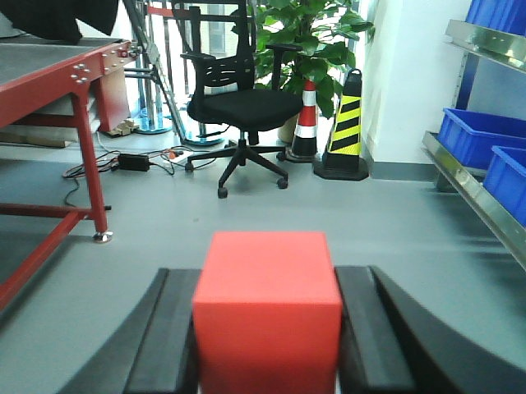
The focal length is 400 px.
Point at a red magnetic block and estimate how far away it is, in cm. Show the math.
Position in the image: (267, 301)
Edge pixels: (193, 313), (340, 313)
Span in the image = 340 - 193 = 147 px
Physical span ≈ 3.0 cm
Distance from the camera = focal length · physical span / span in the image = 400 · 3.0 / 147 = 8.2 cm
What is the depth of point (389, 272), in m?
1.641
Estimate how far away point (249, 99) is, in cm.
218.4
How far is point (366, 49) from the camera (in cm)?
265.8
